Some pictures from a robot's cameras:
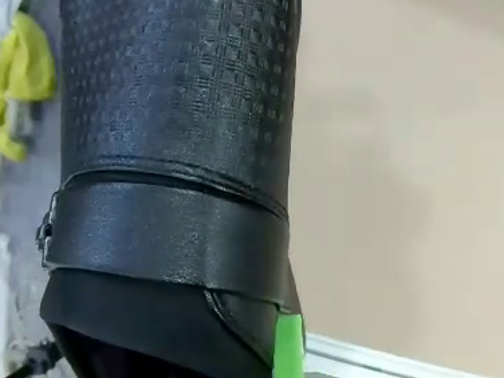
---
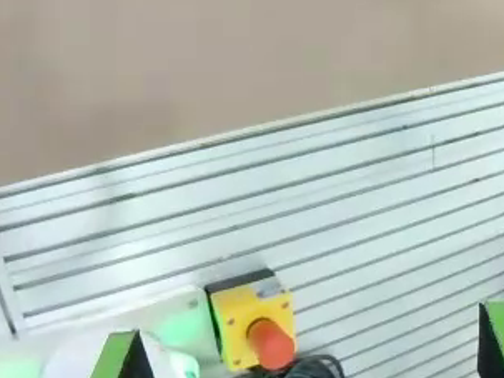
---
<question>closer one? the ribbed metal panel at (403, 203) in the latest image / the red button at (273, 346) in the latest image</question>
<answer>The red button</answer>
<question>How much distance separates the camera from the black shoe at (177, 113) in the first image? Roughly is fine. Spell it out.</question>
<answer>One hundred sixteen millimetres</answer>
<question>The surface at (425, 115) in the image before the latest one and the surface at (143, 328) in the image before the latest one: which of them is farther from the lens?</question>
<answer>The surface at (425, 115) in the image before the latest one</answer>
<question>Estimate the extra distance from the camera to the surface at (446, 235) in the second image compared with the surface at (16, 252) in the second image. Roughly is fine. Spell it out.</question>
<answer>One hundred seventy-seven millimetres</answer>
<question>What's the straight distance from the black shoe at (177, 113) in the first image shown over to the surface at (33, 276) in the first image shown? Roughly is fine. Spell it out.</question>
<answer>One thousand five hundred ninety-four millimetres</answer>
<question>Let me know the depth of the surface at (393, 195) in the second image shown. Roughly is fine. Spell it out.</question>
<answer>Six hundred sixty-six millimetres</answer>
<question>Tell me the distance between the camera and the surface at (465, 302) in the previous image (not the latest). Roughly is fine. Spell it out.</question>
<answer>Three hundred sixty-three millimetres</answer>
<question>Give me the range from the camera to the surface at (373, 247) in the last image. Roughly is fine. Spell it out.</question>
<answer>Six hundred seventy-nine millimetres</answer>
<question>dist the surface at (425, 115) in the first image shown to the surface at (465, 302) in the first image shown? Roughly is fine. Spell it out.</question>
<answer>One hundred fifty-four millimetres</answer>
